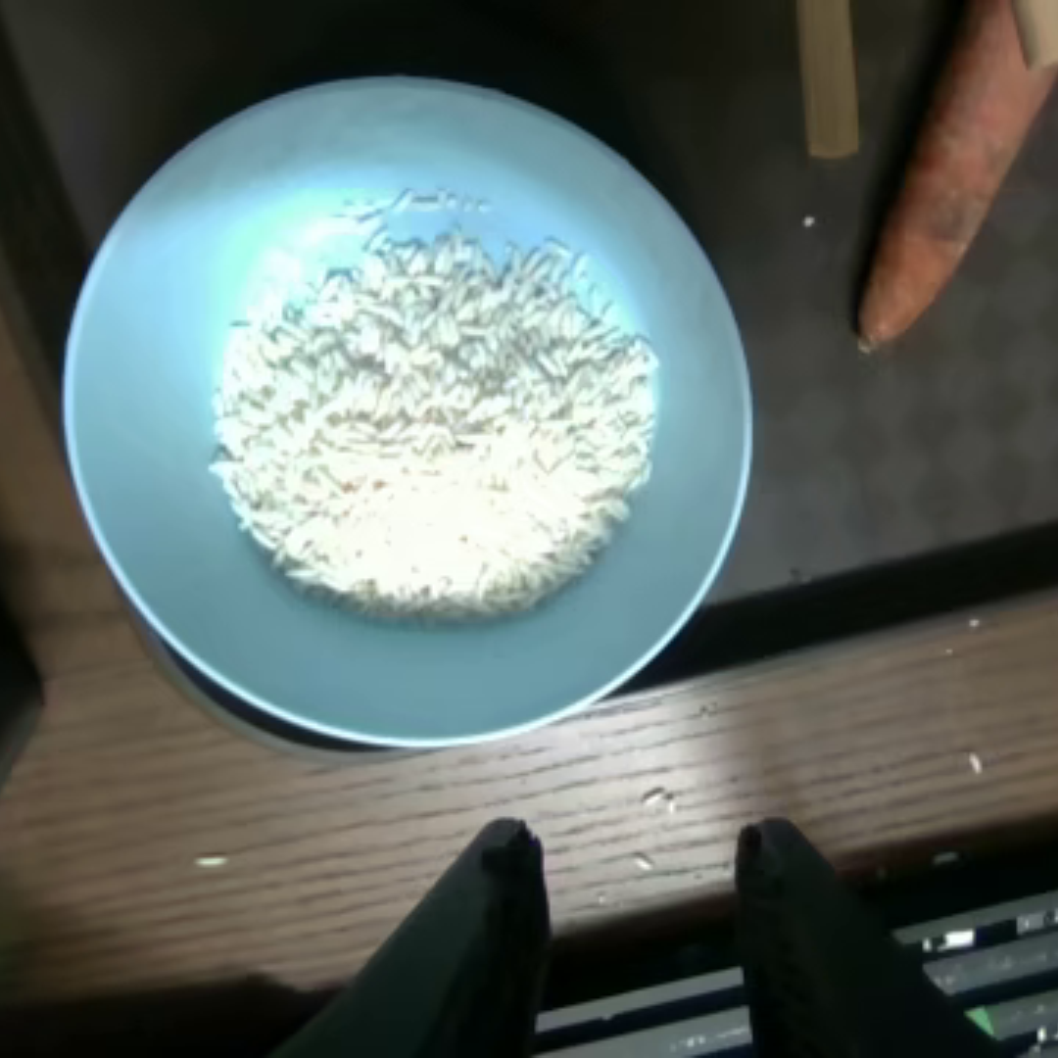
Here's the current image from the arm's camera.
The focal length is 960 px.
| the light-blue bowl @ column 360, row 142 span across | 12 cm. |
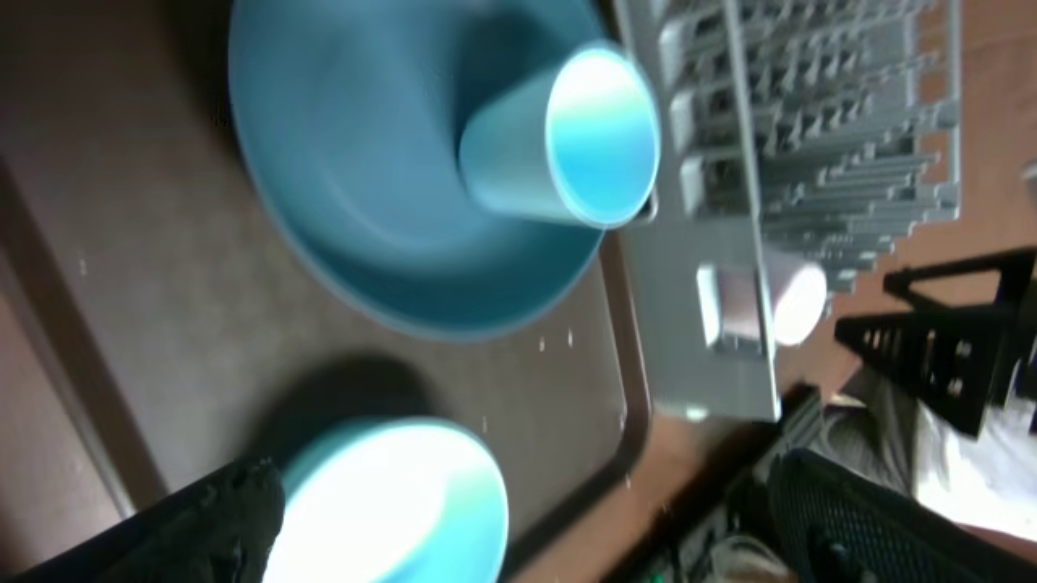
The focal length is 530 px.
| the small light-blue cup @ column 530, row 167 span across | 10 cm. |
